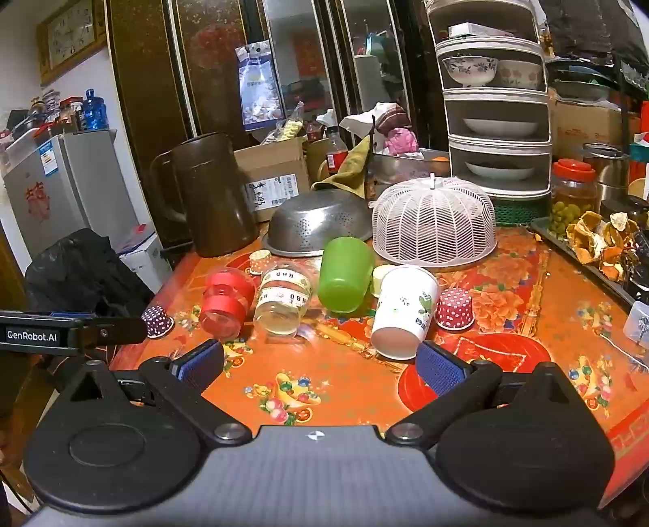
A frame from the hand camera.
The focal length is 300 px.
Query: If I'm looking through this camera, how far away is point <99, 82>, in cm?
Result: 123.5
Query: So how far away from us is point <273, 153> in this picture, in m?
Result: 0.705
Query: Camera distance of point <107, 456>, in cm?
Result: 3.8
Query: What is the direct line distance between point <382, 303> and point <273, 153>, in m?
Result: 0.548
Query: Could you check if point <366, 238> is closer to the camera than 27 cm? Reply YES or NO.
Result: NO
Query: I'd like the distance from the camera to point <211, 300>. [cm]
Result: 35.7
